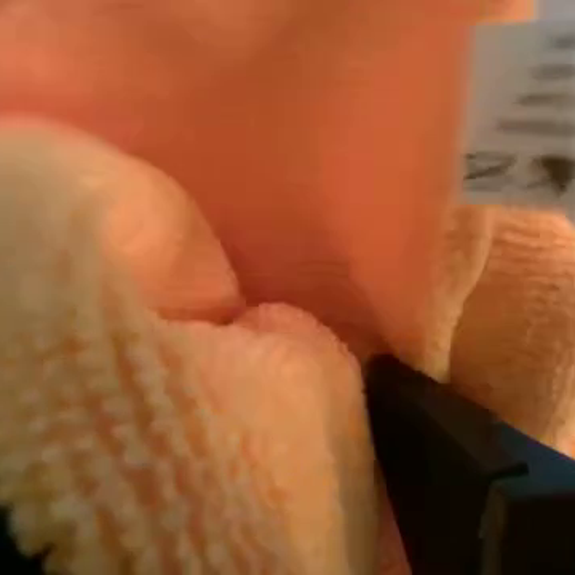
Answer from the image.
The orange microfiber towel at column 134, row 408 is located 5.5 cm from the end effector's fingertips.
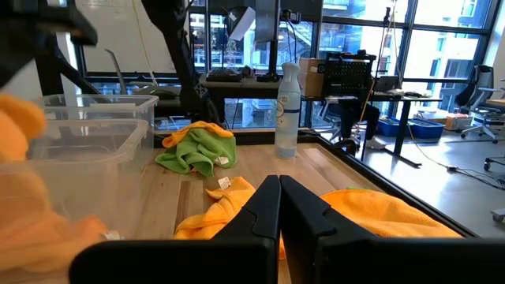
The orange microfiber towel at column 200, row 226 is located 25.7 cm from the end effector's fingertips.
